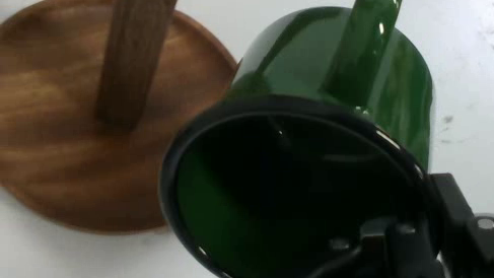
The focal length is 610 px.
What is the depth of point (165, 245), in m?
0.320
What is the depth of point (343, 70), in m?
0.174
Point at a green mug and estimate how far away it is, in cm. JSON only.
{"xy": [311, 150], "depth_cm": 24.2}
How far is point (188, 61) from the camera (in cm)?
35.5
